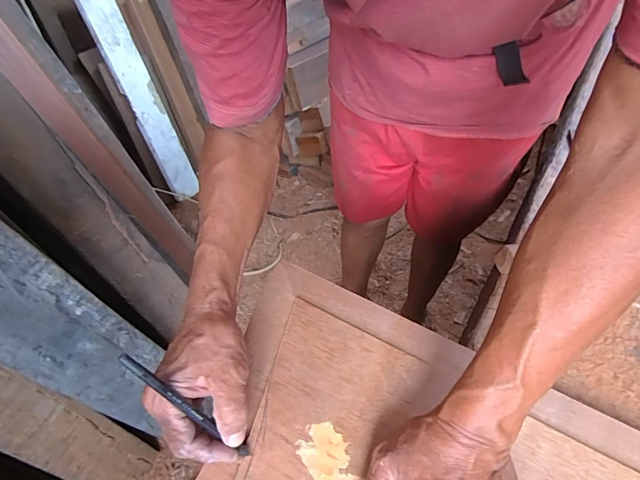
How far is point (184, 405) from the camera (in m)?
0.302
